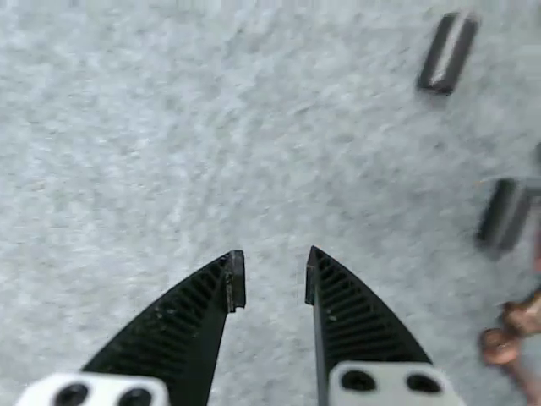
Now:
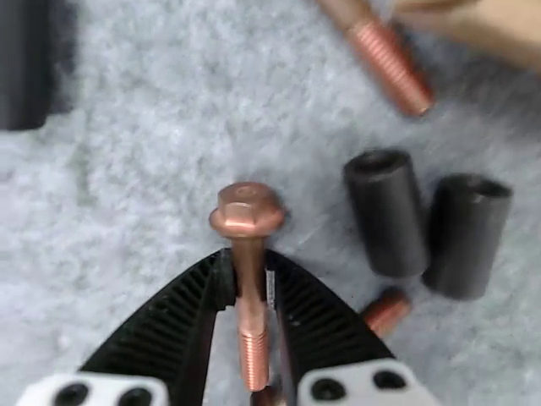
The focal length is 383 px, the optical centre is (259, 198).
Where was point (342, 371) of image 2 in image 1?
on the gripper
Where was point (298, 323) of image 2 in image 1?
on the gripper
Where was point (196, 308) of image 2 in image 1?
on the gripper
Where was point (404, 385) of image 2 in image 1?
on the gripper
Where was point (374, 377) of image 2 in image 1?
on the gripper
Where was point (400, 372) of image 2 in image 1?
on the gripper
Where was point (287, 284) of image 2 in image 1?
on the gripper
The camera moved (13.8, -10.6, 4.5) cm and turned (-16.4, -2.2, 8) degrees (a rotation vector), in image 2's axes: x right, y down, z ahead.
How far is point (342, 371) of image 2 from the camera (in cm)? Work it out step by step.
In image 1: it moves with the camera, so can't triangulate
Depth: about 7.7 cm
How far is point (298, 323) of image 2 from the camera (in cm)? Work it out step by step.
In image 1: it moves with the camera, so can't triangulate
Depth: about 9.6 cm
